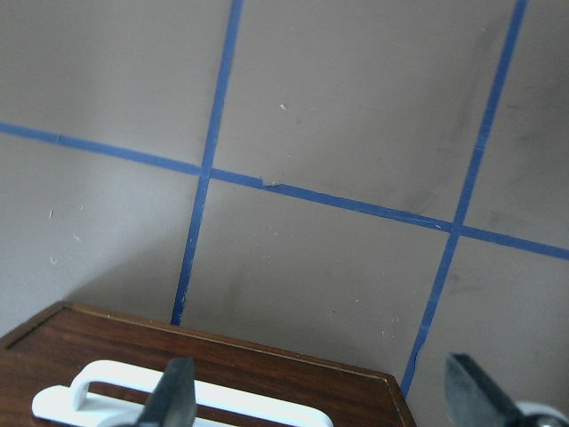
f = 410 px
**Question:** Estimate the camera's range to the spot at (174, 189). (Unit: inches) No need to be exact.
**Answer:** 15

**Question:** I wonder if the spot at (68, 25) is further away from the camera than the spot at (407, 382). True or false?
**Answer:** false

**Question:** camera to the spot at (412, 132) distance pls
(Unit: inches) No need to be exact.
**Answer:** 15

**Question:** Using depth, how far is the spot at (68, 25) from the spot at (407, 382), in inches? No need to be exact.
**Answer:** 18

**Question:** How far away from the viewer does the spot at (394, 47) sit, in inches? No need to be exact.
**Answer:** 14

